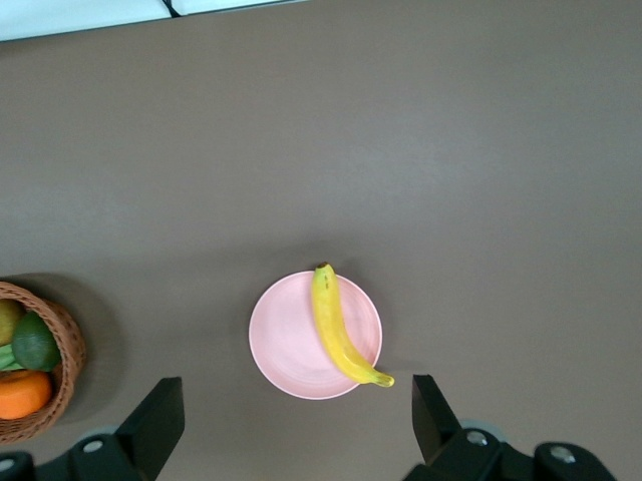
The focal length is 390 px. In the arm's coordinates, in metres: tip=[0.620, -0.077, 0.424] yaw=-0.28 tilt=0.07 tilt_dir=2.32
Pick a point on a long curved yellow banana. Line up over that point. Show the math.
Long curved yellow banana: pixel (342, 351)
Spot straight below the gripper: (330, 264)
Error right in the image ≈ 0.016 m
Error up in the image ≈ -0.124 m
Image right, in the arm's axes = (cos(yaw), sin(yaw)) = (cos(-0.28), sin(-0.28)) = (0.961, -0.276)
Image up, in the arm's axes = (-sin(yaw), cos(yaw)) = (0.276, 0.961)
Move = error right × image right + error up × image up = 0.016 × (0.961, -0.276) + (-0.124) × (0.276, 0.961) = (-0.019, -0.124) m
Goal = tip + move = (0.620, -0.077) + (-0.019, -0.124) = (0.601, -0.201) m
Length of the move = √((-0.019)² + (-0.124)²) = 0.125 m
Lined up to begin with (within 0.02 m)? 0.125 ≥ 0.02, so no
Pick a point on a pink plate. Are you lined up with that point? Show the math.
Pink plate: pixel (286, 346)
Spot straight below the gripper: (330, 264)
Error right in the image ≈ -0.070 m
Error up in the image ≈ -0.130 m
Image right, in the arm's axes = (cos(yaw), sin(yaw)) = (cos(-0.28), sin(-0.28)) = (0.961, -0.276)
Image up, in the arm's axes = (-sin(yaw), cos(yaw)) = (0.276, 0.961)
Move = error right × image right + error up × image up = -0.070 × (0.961, -0.276) + (-0.130) × (0.276, 0.961) = (-0.103, -0.106) m
Goal = tip + move = (0.620, -0.077) + (-0.103, -0.106) = (0.517, -0.183) m
Length of the move = √((-0.103)² + (-0.106)²) = 0.148 m
Lined up (within 0.02 m)? 0.148 ≥ 0.02, so no
